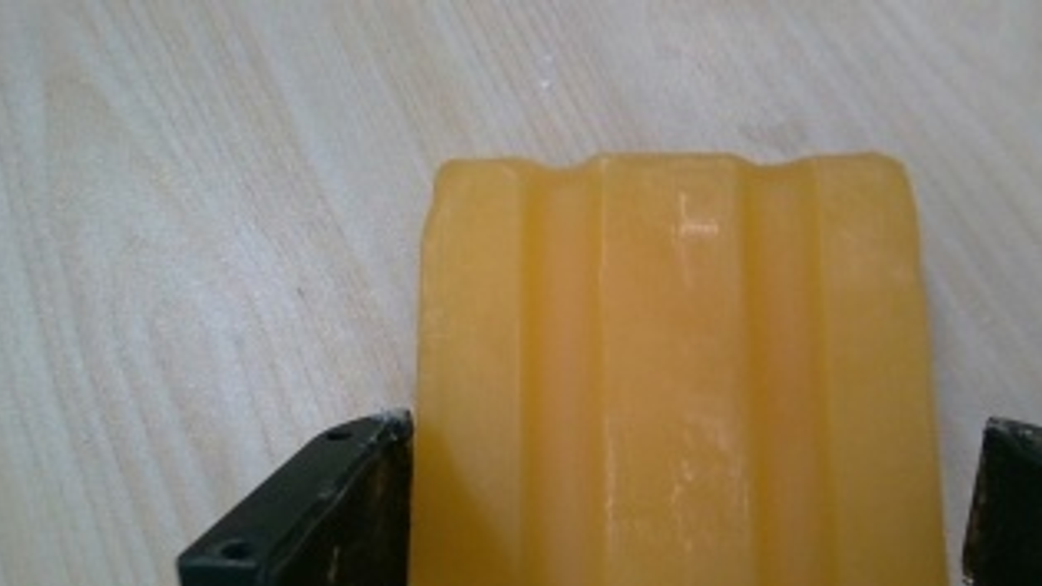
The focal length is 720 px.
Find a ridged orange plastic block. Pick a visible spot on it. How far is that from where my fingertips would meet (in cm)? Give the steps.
Where the fingertips would meet: at (677, 438), depth ≈ 11.2 cm
Ridged orange plastic block: at (673, 498), depth ≈ 8.0 cm
Forward = object depth - fingertip depth = 8.0 - 11.2 = -3.2 cm
Right of the fingertips ≈ -0.3 cm
Down from the fingertips ≈ 0.5 cm
Distance = √(forward² + right² + down²) = √((-3.2)² + (-0.3)² + 0.5²) = 3.3 cm
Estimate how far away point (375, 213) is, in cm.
13.5
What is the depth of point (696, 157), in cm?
10.4
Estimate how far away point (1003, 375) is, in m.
0.130
